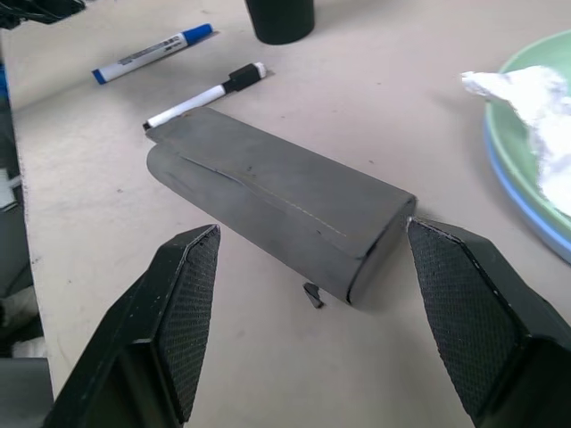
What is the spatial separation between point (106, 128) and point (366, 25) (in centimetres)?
25.3

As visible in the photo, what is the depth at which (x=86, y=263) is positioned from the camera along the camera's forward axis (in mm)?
212

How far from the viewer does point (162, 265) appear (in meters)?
0.072

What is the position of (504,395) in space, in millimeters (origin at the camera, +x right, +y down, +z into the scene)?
(40, 33, 63)

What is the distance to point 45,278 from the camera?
0.210 m

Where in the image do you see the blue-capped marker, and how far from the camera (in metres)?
(153,53), 0.358 metres

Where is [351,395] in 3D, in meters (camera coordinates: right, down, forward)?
(0.028, 0.074, 0.142)

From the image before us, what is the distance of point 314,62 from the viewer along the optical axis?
0.304m

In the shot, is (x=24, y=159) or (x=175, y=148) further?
(x=24, y=159)

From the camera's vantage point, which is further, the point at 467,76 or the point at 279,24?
the point at 279,24

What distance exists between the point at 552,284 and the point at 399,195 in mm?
77

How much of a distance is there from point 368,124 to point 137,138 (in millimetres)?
180

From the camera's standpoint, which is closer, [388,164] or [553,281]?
[553,281]

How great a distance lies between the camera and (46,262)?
21.8 centimetres

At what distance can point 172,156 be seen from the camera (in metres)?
0.211

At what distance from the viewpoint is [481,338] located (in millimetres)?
67

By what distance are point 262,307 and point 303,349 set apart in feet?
0.095

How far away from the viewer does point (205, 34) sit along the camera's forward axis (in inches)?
14.64
